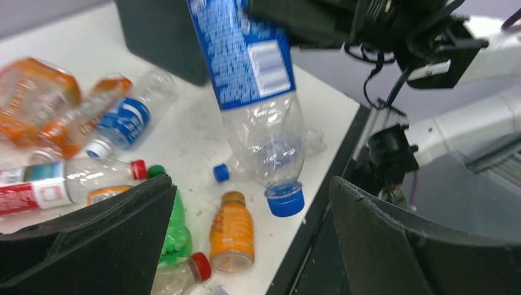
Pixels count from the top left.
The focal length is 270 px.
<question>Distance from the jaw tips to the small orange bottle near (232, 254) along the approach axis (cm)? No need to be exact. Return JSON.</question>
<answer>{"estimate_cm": 3}</answer>
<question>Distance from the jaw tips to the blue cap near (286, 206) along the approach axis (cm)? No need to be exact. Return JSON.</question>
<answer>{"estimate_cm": 2}</answer>
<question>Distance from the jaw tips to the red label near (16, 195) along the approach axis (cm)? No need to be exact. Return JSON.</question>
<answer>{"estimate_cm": 8}</answer>
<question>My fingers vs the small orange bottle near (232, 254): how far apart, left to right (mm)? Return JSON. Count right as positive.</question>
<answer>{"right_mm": -30}</answer>
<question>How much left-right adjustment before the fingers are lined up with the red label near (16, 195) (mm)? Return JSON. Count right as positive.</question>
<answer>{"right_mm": -306}</answer>
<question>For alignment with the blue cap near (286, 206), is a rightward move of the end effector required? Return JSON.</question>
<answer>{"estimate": true}</answer>
